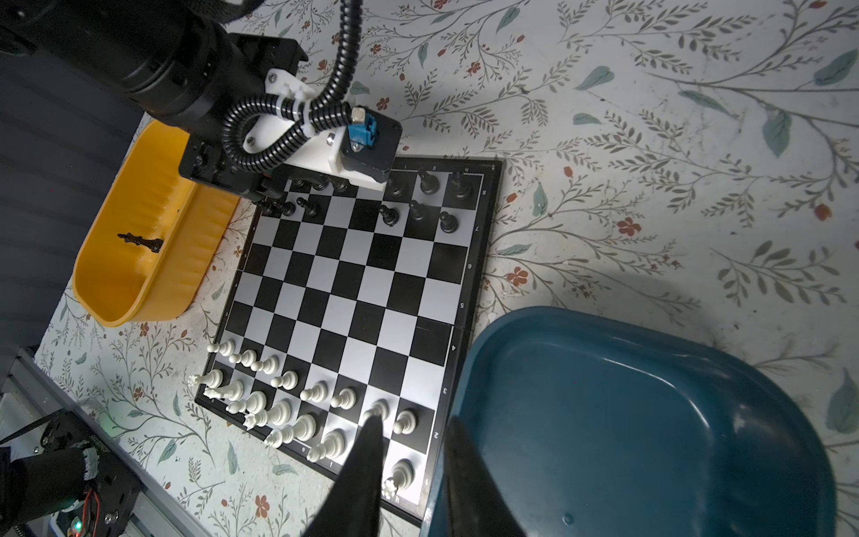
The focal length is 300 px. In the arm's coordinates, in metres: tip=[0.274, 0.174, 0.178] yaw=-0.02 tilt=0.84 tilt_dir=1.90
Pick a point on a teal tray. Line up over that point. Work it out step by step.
Teal tray: pixel (627, 419)
Spot straight below the gripper: (473, 396)
Offset right in the image ~ 0.096 m
Offset up in the image ~ -0.015 m
Image right, in the arm's axes = (cos(yaw), sin(yaw)) = (cos(-0.02), sin(-0.02)) = (1.000, -0.020)
Image up, in the arm's axes = (-sin(yaw), cos(yaw)) = (0.020, 1.000)
Move = offset right * image right + offset up * image up = 0.096 * (1.000, -0.020) + (-0.015) * (0.020, 1.000) = (0.096, -0.017) m
Target = tip + move = (0.274, 0.174) + (0.096, -0.017) = (0.370, 0.157) m
Length of the move = sqrt(0.096**2 + (-0.017)**2) = 0.097 m
Already lined up (within 0.02 m)? 0.097 >= 0.02, so no
